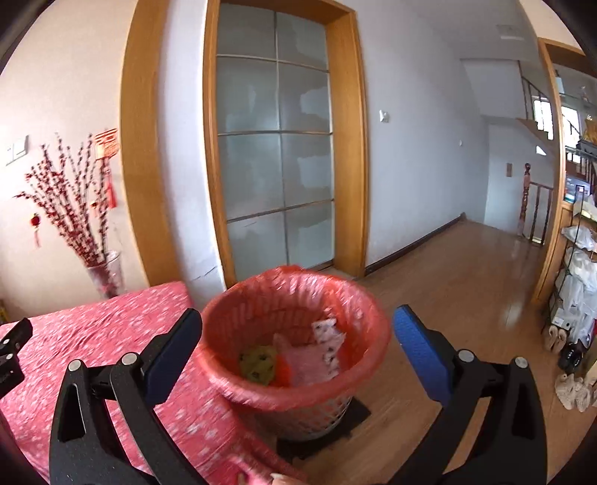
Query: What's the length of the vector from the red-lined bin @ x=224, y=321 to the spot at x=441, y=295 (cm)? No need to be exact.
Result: 160 centimeters or so.
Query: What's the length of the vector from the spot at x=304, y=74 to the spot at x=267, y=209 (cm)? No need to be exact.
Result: 100 centimeters or so.
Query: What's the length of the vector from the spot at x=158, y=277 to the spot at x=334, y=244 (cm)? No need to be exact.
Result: 134 centimeters or so.
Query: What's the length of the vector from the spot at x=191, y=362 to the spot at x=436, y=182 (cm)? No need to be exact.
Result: 264 centimeters or so.
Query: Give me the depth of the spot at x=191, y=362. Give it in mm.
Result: Depth: 252 millimeters.
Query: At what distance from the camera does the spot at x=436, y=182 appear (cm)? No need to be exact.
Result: Looks like 214 centimeters.
